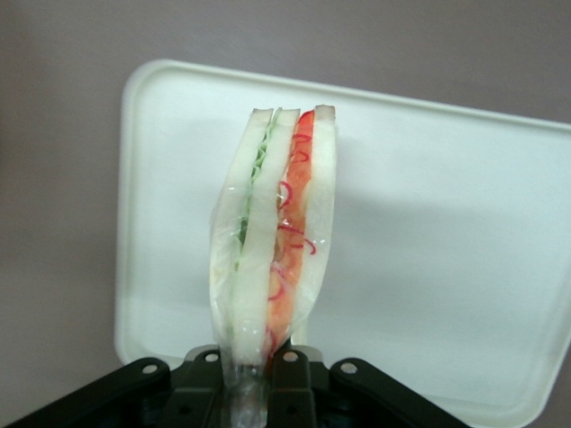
[request] In this photo, does pixel (386, 402) lie less than 6 cm from the point the shot was taken from?
A. Yes
B. No
[reply] B.
[request] How far into the scene is pixel (40, 186), counting from the camera?
A. 15.7 cm
B. 52.0 cm
C. 28.5 cm
[reply] C.
[request] Estimate depth: pixel (194, 68).
A. 13.8 cm
B. 25.8 cm
[reply] B.
[request] Please report the distance between the lens and pixel (270, 103).
A. 48.7 cm
B. 14.1 cm
C. 90.5 cm
D. 26.2 cm
[reply] D.
[request] Need the farther of pixel (289, 219) and pixel (58, 31) from the camera.
A. pixel (58, 31)
B. pixel (289, 219)
[reply] A.
[request] Between pixel (58, 31) and pixel (40, 186), how far is it?
A. 19.1 cm
B. 7.5 cm
C. 12.0 cm
D. 30.5 cm
[reply] C.
[request] What's the distance from my viewpoint to pixel (466, 95)?
A. 40.5 cm
B. 25.7 cm
[reply] B.
[request] What's the distance between pixel (194, 68) and pixel (270, 103)?
A. 3.0 cm
B. 6.2 cm
C. 1.5 cm
D. 0.7 cm
[reply] B.
